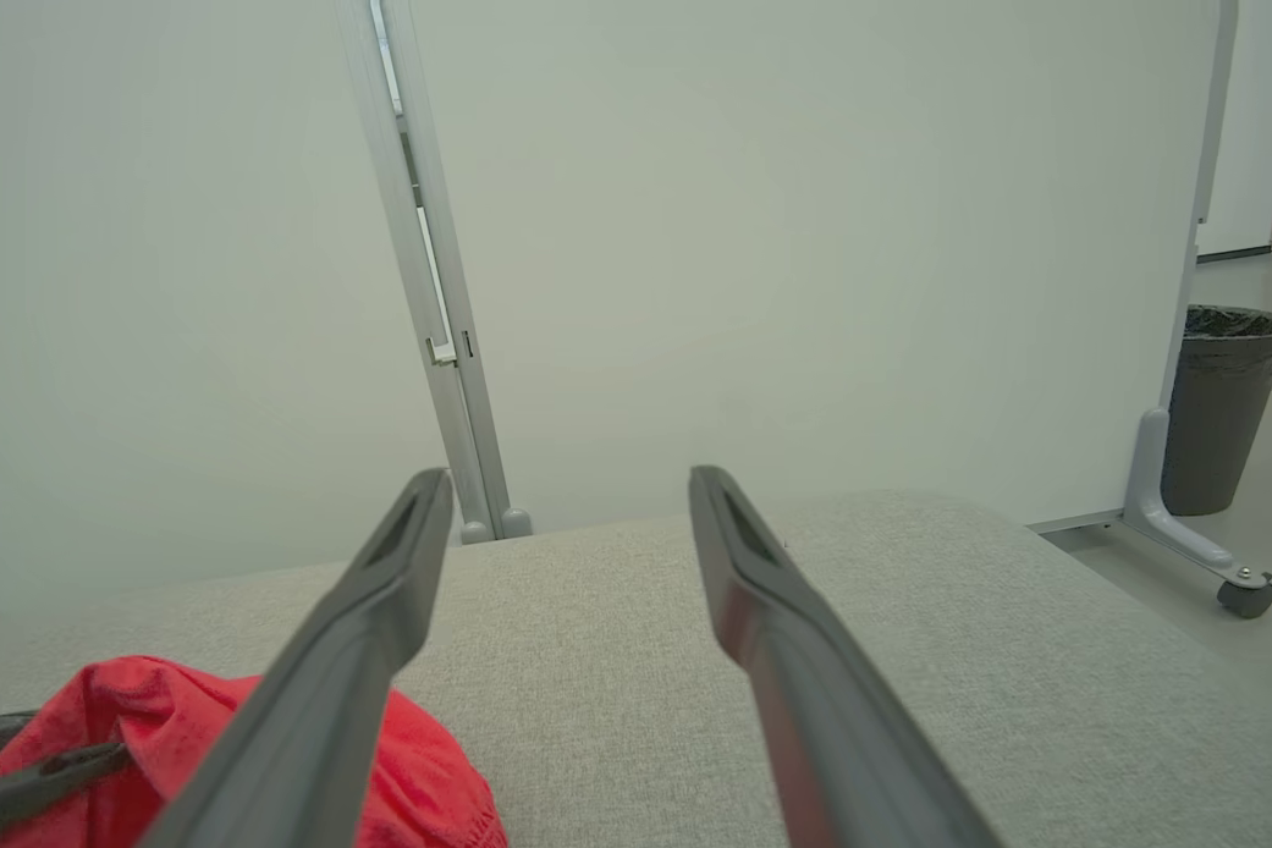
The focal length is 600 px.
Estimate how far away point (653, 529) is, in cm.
47.5
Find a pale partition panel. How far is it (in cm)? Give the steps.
Location: (744, 246)
Endpoints: (466, 260), (1184, 260)
Span in pixels = 1184 - 466 = 718 px
Actual span ~ 87.8 cm
Distance = focal length * actual span / span in pixels = 600 * 87.8 / 718 = 73.4 cm
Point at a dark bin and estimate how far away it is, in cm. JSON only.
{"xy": [1229, 403], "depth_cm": 77.0}
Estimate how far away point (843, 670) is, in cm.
6.9
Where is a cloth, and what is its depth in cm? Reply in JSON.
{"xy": [434, 793], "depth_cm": 21.3}
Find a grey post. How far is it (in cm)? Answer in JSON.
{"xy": [427, 307], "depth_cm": 71.9}
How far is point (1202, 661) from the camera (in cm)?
27.3
